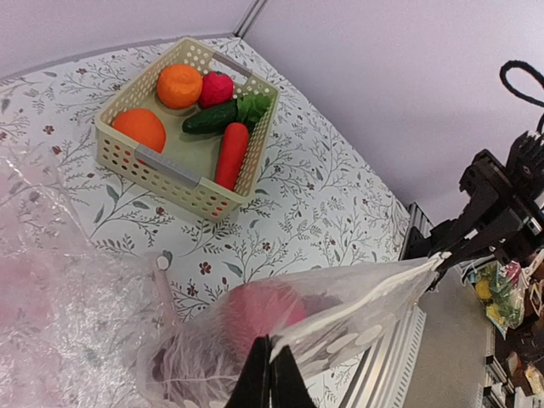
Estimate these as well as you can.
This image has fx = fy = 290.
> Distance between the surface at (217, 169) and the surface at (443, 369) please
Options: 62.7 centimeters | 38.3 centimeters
62.7 centimeters
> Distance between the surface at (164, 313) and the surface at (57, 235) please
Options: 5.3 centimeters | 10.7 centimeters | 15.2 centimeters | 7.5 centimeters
15.2 centimeters
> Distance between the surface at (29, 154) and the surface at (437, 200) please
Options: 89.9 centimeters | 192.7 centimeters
89.9 centimeters
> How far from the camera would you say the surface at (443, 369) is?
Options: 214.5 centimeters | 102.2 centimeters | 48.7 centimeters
48.7 centimeters
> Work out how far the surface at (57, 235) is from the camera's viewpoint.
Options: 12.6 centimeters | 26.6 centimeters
26.6 centimeters
